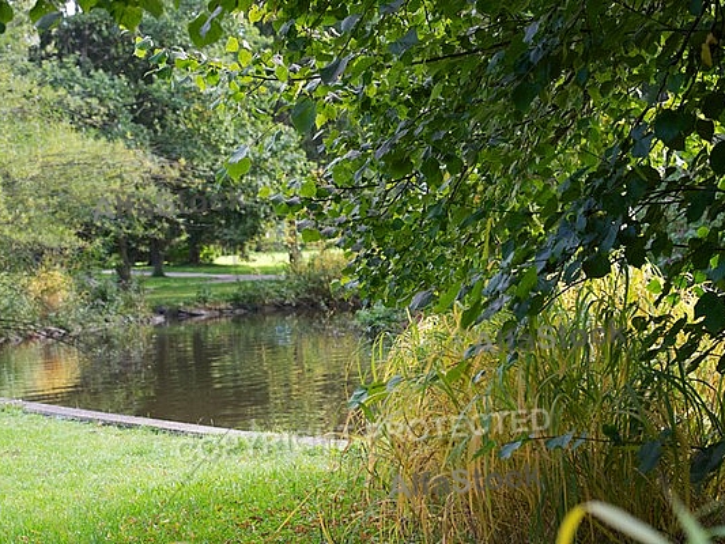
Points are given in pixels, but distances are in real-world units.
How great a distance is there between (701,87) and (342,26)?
98cm

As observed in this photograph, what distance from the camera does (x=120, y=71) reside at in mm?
30149

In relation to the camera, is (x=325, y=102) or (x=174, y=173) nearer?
(x=325, y=102)

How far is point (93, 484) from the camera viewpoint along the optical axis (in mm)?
6822

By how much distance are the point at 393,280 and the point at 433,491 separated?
921 mm

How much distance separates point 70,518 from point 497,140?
373 centimetres

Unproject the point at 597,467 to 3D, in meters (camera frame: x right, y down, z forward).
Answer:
(0.88, 0.73, 3.55)

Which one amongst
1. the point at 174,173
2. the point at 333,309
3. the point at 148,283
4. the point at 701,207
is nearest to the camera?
the point at 701,207

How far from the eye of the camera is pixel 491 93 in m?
2.75

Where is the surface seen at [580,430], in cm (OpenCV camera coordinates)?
(83, 60, 359)

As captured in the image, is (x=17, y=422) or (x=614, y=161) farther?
(x=17, y=422)

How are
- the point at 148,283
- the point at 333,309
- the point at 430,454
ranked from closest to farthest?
the point at 430,454 → the point at 333,309 → the point at 148,283

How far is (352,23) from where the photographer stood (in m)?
2.38

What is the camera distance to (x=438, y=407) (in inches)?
163

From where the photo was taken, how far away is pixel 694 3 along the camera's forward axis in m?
2.03

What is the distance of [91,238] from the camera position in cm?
2259

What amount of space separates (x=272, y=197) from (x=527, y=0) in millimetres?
1593

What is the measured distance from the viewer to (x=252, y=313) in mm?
26984

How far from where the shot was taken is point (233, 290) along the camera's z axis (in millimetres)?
28481

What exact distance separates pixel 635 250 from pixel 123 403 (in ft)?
39.3

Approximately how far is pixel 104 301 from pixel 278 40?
22501 millimetres

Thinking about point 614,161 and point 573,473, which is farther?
point 573,473

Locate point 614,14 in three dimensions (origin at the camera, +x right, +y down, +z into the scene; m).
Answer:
(0.73, -0.75, 2.77)
